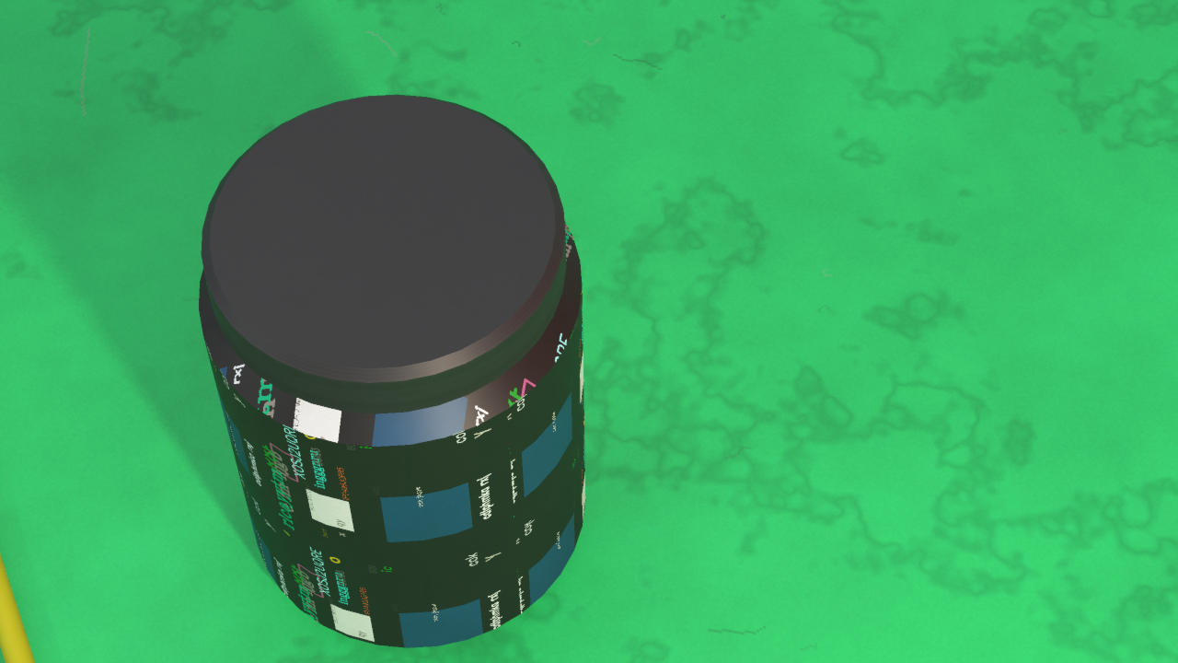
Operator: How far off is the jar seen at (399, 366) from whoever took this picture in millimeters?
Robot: roughly 431 mm
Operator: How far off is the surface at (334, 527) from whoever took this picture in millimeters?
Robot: roughly 474 mm
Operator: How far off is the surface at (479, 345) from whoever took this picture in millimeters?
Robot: roughly 434 mm
